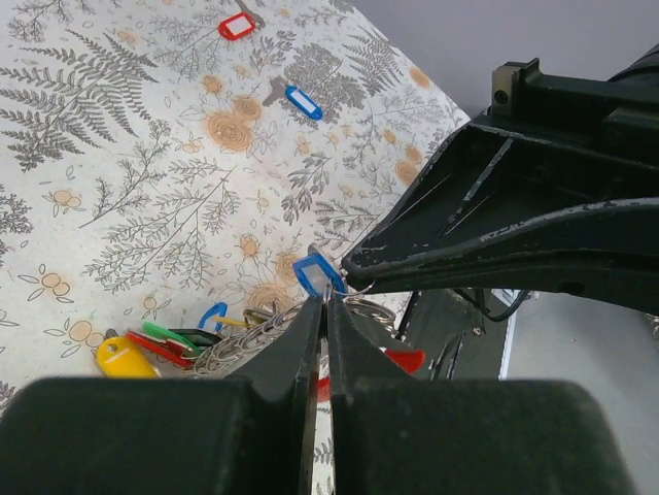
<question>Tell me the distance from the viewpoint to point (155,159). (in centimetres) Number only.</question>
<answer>31.6</answer>
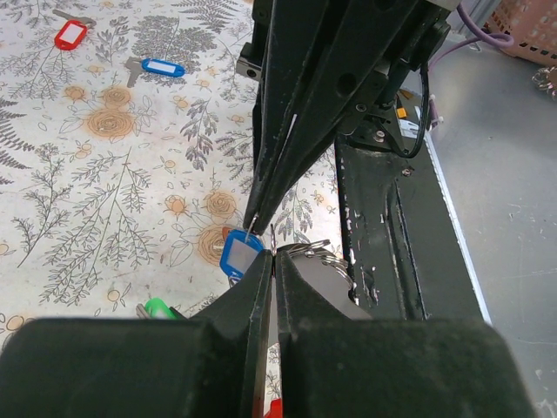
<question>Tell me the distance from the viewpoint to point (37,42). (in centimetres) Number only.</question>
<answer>37.0</answer>
